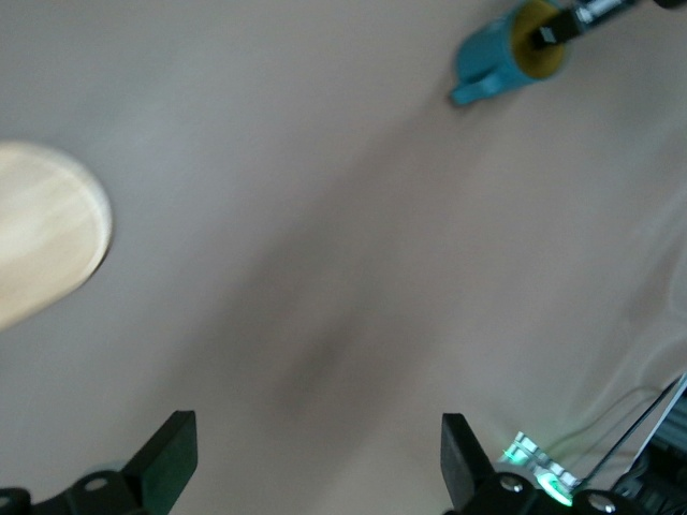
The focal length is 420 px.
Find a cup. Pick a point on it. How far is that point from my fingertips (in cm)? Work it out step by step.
Where the fingertips would meet: pixel (320, 419), depth ≈ 16.4 cm
Cup: pixel (497, 61), depth ≈ 41.9 cm
Forward = object depth − fingertip depth = 41.9 − 16.4 = 25.5 cm
Right of the fingertips ≈ 16.3 cm
Down from the fingertips ≈ -26.6 cm
Distance = √(forward² + right² + down²) = √(25.5² + 16.3² + (-26.6)²) = 40.3 cm
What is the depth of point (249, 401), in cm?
46.1
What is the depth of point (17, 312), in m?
0.376
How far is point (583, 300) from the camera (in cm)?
61.1
